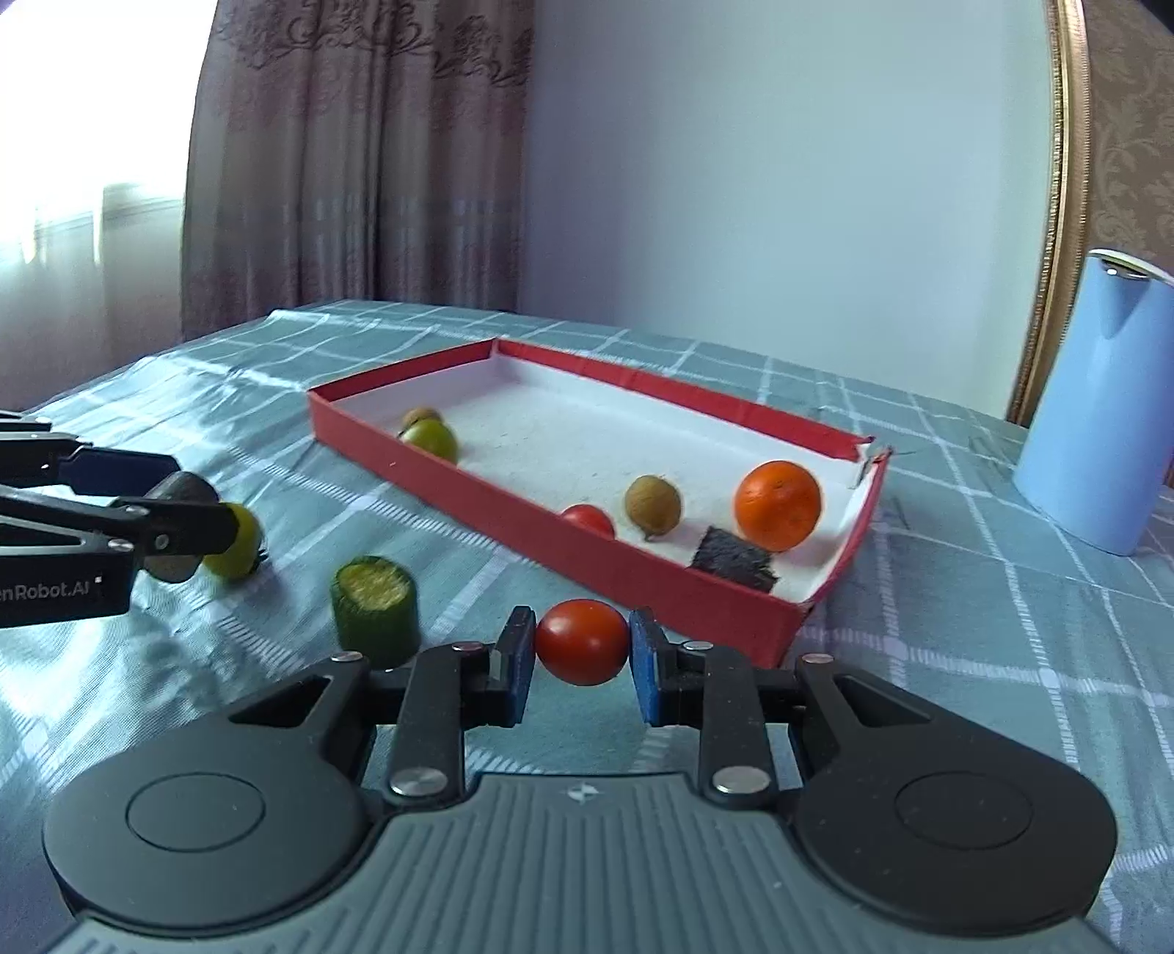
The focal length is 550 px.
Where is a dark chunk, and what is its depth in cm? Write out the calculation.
Pixel: (735, 561)
Opposite edges: (698, 545), (773, 573)
Size in pixels = √((773 - 698)² + (573 - 545)²) = 80 px
True size ≈ 3.0 cm
Distance from the camera = focal length · true size / size in pixels = 550 · 3.0 / 80 = 20.6 cm
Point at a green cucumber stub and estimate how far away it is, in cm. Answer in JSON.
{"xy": [373, 605], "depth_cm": 17.6}
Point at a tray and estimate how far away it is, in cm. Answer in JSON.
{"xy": [559, 543], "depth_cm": 22.6}
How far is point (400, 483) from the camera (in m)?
0.287
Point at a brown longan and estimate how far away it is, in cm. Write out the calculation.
Pixel: (651, 503)
Opposite edges: (631, 483), (675, 527)
Size in pixels = √((675 - 631)² + (527 - 483)²) = 62 px
True size ≈ 3.0 cm
Distance from the camera = focal length · true size / size in pixels = 550 · 3.0 / 62 = 26.6 cm
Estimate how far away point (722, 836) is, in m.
0.048
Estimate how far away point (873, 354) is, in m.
0.973
